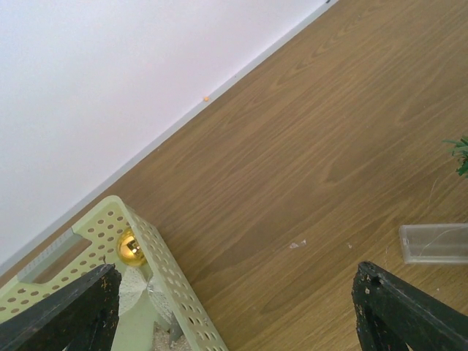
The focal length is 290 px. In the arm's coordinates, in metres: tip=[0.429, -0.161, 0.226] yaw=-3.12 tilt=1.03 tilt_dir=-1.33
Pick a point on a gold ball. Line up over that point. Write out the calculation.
Gold ball: at (129, 250)
Going straight down, the gripper lands at: (315, 326)
Offset right in the image ≈ -0.194 m
Offset up in the image ≈ 0.083 m
Image right, in the arm's axes = (cos(yaw), sin(yaw)) = (cos(-3.12), sin(-3.12)) = (-1.000, -0.022)
Image up, in the arm's axes = (-sin(yaw), cos(yaw)) = (0.022, -1.000)
Move = offset right · image right + offset up · image up = -0.194 · (-1.000, -0.022) + 0.083 · (0.022, -1.000) = (0.196, -0.079) m
Goal = tip + move = (0.429, -0.161) + (0.196, -0.079) = (0.625, -0.240) m
Length of the move = √(0.196² + (-0.079)²) = 0.211 m
Already lined up (within 0.02 m)? 0.211 ≥ 0.02, so no
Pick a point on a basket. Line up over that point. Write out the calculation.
Basket: at (101, 226)
Going straight down, the gripper lands at: (315, 326)
Offset right in the image ≈ -0.218 m
Offset up in the image ≈ 0.107 m
Image right, in the arm's axes = (cos(yaw), sin(yaw)) = (cos(-3.12), sin(-3.12)) = (-1.000, -0.022)
Image up, in the arm's axes = (-sin(yaw), cos(yaw)) = (0.022, -1.000)
Move = offset right · image right + offset up · image up = -0.218 · (-1.000, -0.022) + 0.107 · (0.022, -1.000) = (0.220, -0.102) m
Goal = tip + move = (0.429, -0.161) + (0.220, -0.102) = (0.649, -0.263) m
Length of the move = √(0.220² + (-0.102)²) = 0.242 m
Already lined up (within 0.02 m)? 0.242 ≥ 0.02, so no
